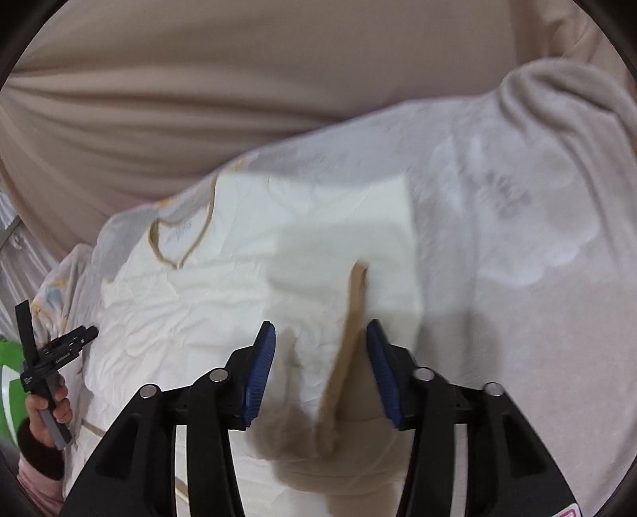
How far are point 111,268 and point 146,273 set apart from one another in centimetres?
27.2

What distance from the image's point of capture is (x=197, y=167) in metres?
0.406

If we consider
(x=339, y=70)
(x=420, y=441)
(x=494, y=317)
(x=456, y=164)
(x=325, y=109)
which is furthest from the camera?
(x=325, y=109)

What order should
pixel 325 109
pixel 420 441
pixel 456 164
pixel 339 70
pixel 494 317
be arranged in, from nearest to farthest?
1. pixel 420 441
2. pixel 494 317
3. pixel 456 164
4. pixel 339 70
5. pixel 325 109

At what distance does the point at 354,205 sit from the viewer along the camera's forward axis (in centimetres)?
18.6

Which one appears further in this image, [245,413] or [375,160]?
[375,160]

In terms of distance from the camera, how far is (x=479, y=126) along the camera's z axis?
225mm

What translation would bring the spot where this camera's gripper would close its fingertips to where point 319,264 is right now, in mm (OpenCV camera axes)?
(1, -36, 51)

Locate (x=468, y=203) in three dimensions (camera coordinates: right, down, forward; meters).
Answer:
(0.142, -0.057, 0.192)

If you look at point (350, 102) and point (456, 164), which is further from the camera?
point (350, 102)

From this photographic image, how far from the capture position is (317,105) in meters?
0.317

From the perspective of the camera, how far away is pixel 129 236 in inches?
17.57

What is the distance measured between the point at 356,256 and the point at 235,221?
14.3 centimetres

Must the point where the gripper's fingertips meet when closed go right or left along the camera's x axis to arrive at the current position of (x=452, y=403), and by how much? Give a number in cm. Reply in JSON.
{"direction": "right", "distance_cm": 4.1}

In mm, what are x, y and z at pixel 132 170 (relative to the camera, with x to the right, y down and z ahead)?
(-399, -202, 390)

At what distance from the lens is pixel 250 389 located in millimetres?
75

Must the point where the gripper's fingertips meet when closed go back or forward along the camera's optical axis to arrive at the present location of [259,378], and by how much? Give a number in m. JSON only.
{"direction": "back", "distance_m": 0.043}

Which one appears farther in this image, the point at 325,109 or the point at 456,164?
the point at 325,109

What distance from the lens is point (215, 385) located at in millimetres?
70

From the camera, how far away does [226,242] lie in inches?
9.52

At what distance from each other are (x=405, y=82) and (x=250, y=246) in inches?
12.68

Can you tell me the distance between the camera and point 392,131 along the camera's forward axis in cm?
28.3

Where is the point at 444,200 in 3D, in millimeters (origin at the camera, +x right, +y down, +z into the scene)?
(122, -61, 206)

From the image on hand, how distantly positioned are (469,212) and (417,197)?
5.6 centimetres

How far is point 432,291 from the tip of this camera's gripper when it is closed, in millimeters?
101

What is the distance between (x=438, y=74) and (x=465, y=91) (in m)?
0.053

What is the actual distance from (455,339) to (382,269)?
0.075m
